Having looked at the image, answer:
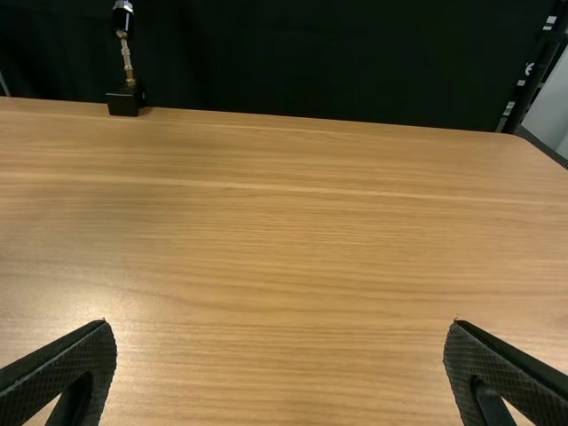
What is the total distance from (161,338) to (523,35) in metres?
0.905

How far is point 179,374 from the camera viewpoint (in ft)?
0.747

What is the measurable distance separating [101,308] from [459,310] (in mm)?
291

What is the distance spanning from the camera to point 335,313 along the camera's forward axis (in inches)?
10.91

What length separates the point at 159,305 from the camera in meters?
0.270

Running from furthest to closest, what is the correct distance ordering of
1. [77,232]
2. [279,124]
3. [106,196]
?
[279,124] → [106,196] → [77,232]

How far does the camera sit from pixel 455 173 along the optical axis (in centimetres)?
48.5

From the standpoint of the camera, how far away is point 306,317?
27.2 centimetres

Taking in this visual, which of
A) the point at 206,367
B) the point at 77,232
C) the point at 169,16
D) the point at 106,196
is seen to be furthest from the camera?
the point at 169,16

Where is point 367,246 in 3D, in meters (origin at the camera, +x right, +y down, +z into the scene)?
(0.090, 0.032, 0.346)

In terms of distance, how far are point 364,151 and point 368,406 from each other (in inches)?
14.79

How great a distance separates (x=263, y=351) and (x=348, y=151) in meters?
0.349

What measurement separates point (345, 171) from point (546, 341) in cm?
27.7

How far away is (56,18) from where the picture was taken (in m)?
0.683

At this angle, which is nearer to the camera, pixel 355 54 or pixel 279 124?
pixel 279 124

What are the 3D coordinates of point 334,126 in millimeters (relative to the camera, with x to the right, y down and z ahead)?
(94, -150, 584)

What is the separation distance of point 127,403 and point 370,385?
6.19 inches

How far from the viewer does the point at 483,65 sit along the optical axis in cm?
75.8

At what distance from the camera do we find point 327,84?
2.520ft

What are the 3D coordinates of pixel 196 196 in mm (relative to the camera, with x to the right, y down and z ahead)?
(-93, -20, 391)

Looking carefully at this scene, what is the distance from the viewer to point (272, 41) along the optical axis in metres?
0.713

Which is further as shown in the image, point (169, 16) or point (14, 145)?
point (169, 16)

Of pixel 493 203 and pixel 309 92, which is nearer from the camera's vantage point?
pixel 493 203
